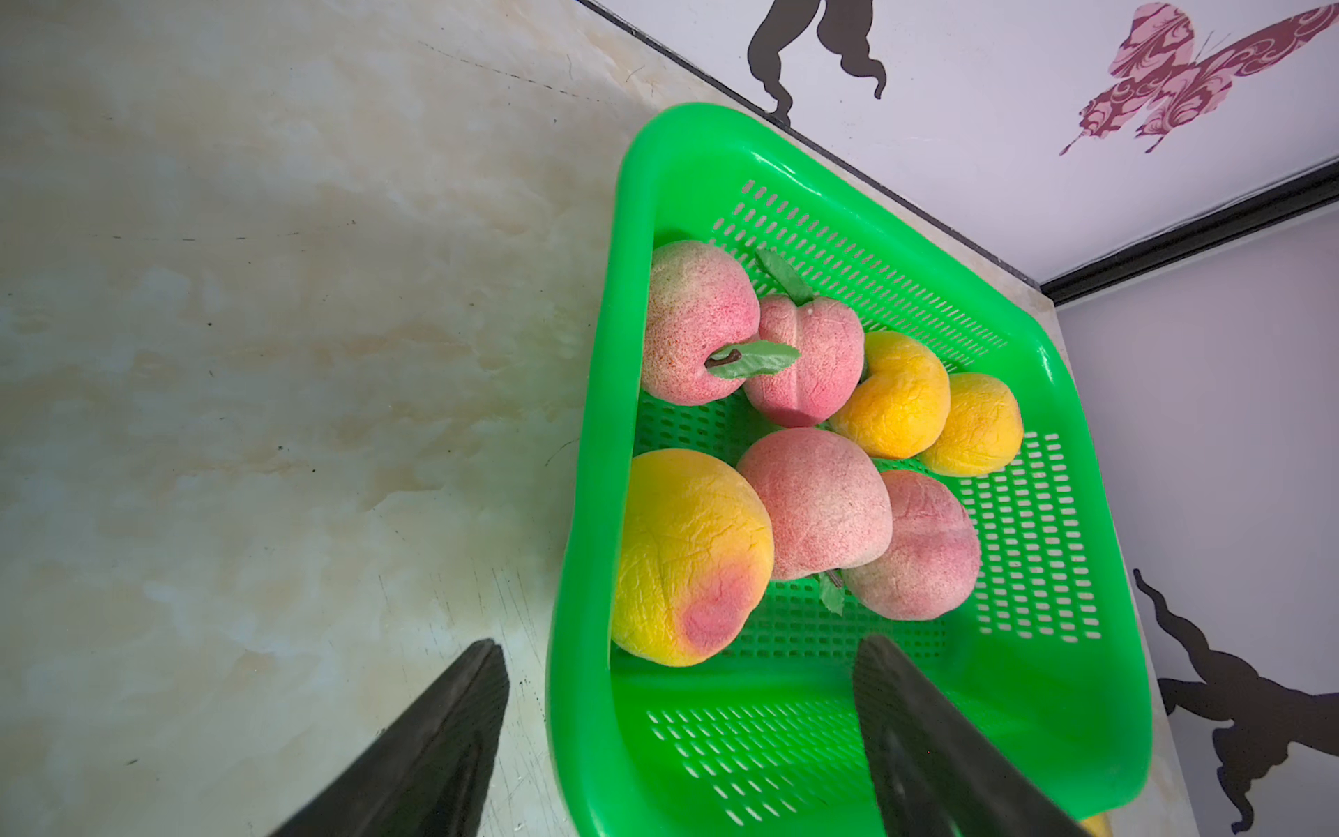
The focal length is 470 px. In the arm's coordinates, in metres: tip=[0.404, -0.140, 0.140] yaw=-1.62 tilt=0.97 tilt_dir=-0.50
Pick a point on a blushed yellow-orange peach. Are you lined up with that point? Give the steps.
Blushed yellow-orange peach: pixel (694, 559)
Spot straight below the gripper: (611, 654)
Error right in the image ≈ 0.037 m
Error up in the image ≈ 0.024 m
Image right, in the arm's axes = (cos(yaw), sin(yaw)) = (cos(-1.62), sin(-1.62)) = (-0.049, -0.999)
Image up, in the arm's axes = (-sin(yaw), cos(yaw)) = (0.999, -0.049)
Move = error right · image right + error up · image up = 0.037 · (-0.049, -0.999) + 0.024 · (0.999, -0.049) = (0.022, -0.038) m
New position = tip + move = (0.404, -0.140) + (0.022, -0.038) = (0.426, -0.178) m
Length of the move = √(0.022² + (-0.038)²) = 0.044 m
Lined up (within 0.02 m)? 0.044 ≥ 0.02, so no
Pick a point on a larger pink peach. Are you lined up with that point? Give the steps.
Larger pink peach: pixel (699, 300)
Spot straight below the gripper: (611, 654)
Error right in the image ≈ 0.042 m
Error up in the image ≈ 0.121 m
Image right, in the arm's axes = (cos(yaw), sin(yaw)) = (cos(-1.62), sin(-1.62)) = (-0.049, -0.999)
Image up, in the arm's axes = (-sin(yaw), cos(yaw)) = (0.999, -0.049)
Move = error right · image right + error up · image up = 0.042 · (-0.049, -0.999) + 0.121 · (0.999, -0.049) = (0.119, -0.048) m
New position = tip + move = (0.404, -0.140) + (0.119, -0.048) = (0.523, -0.188) m
Length of the move = √(0.119² + (-0.048)²) = 0.128 m
Lined up (within 0.02 m)? 0.128 ≥ 0.02, so no
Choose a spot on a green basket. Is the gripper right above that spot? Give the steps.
Green basket: pixel (722, 745)
Spot straight below the gripper: (611, 654)
Error right in the image ≈ 0.073 m
Error up in the image ≈ -0.037 m
Image right, in the arm's axes = (cos(yaw), sin(yaw)) = (cos(-1.62), sin(-1.62)) = (-0.049, -0.999)
Image up, in the arm's axes = (-sin(yaw), cos(yaw)) = (0.999, -0.049)
Move = error right · image right + error up · image up = 0.073 · (-0.049, -0.999) + (-0.037) · (0.999, -0.049) = (-0.041, -0.071) m
New position = tip + move = (0.404, -0.140) + (-0.041, -0.071) = (0.363, -0.211) m
Length of the move = √((-0.041)² + (-0.071)²) = 0.082 m
Lined up (within 0.02 m)? 0.082 ≥ 0.02, so no
